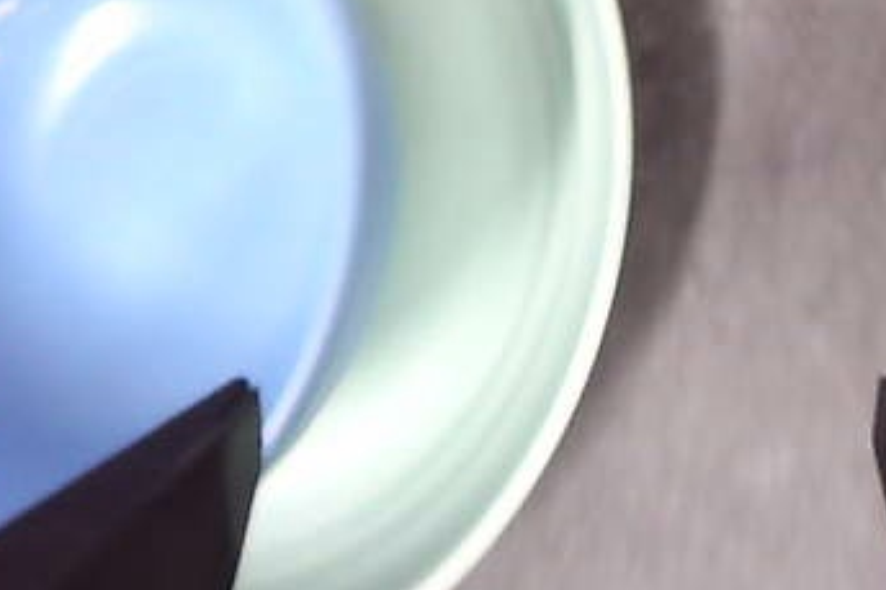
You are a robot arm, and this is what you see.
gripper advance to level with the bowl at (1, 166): 5.1 inches
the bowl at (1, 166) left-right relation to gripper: Left
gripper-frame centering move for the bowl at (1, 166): Left by 4.8 inches; down by 1.0 inches
